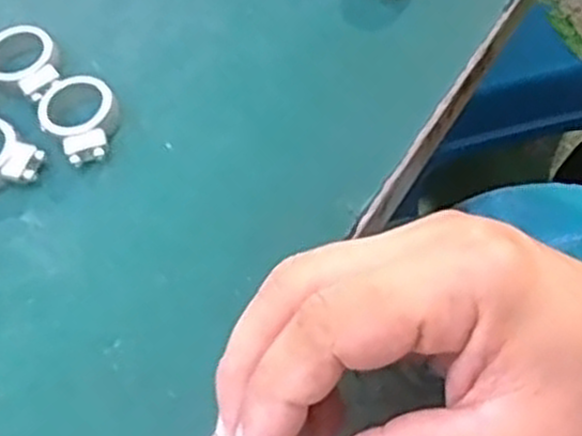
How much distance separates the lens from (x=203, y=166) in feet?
0.96

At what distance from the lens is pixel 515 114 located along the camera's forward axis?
598 millimetres

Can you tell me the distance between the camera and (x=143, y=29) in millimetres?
327

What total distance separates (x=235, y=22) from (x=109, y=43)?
0.05 meters

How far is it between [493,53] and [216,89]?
0.11m

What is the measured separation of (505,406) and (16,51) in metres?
0.23

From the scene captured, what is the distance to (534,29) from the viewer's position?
1.915 ft

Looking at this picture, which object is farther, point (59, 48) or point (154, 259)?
point (59, 48)

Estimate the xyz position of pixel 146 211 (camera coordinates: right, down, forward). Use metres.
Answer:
(-0.048, -0.003, 0.289)

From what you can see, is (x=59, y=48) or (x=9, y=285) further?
(x=59, y=48)

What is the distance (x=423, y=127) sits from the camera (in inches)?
11.31

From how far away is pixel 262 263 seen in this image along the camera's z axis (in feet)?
0.89

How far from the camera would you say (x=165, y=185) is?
11.50 inches

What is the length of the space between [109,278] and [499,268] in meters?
0.14

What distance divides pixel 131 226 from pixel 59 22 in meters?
0.10

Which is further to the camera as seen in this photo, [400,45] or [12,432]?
[400,45]

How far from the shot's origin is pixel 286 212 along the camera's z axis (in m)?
0.28

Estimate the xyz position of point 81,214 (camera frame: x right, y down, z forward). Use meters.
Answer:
(-0.069, -0.002, 0.293)

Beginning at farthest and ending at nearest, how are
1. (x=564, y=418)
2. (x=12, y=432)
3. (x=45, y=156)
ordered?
(x=45, y=156), (x=12, y=432), (x=564, y=418)

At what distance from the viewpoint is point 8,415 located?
0.26 m

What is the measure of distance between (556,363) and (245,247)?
0.12 meters

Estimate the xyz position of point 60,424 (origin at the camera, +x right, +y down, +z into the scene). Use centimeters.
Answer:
(-6.6, 6.0, 25.8)

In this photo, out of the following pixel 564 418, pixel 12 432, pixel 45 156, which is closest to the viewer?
pixel 564 418
